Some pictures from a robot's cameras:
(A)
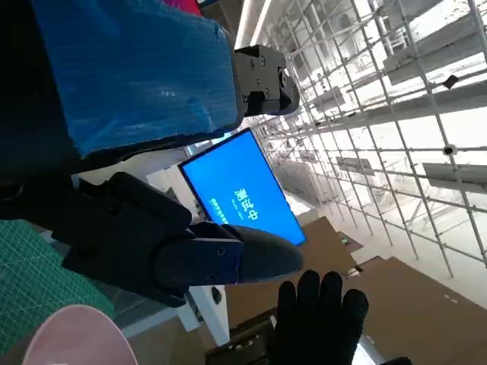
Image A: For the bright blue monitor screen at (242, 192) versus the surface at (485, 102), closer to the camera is the bright blue monitor screen at (242, 192).
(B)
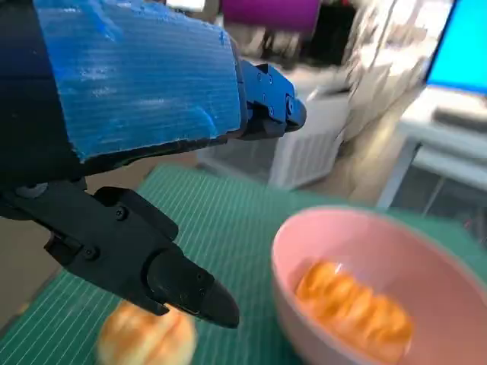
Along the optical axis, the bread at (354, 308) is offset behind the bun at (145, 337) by 0.05 m.
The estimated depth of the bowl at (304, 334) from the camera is 0.22 m.
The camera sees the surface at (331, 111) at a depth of 1.81 m.
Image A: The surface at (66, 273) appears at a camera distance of 0.47 m.
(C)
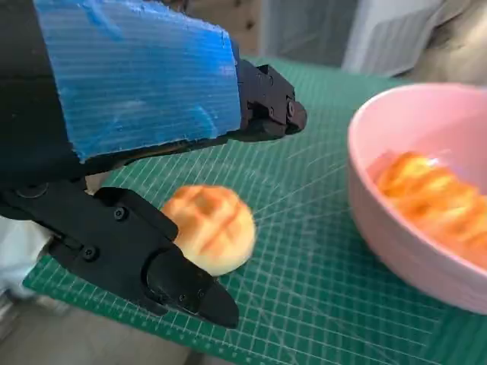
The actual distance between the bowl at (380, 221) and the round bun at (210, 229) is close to 0.11 m.
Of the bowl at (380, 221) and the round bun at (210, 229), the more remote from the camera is the round bun.
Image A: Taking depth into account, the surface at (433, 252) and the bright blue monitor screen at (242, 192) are 3.25 m apart.
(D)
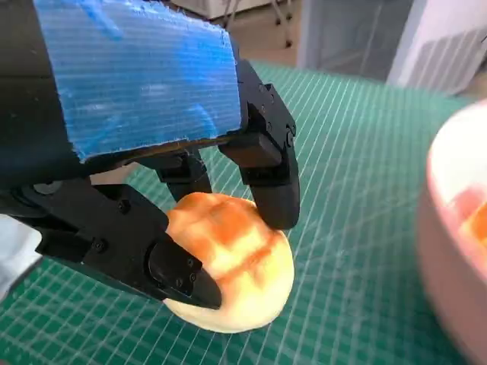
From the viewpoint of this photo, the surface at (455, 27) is 1.34 m away.
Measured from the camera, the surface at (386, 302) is 0.19 m away.
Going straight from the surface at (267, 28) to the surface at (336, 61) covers 1.06 m.
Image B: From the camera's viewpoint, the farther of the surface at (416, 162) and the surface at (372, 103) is the surface at (372, 103).
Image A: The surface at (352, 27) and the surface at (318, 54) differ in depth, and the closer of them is the surface at (352, 27).
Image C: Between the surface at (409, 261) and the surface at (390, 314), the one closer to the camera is the surface at (409, 261).
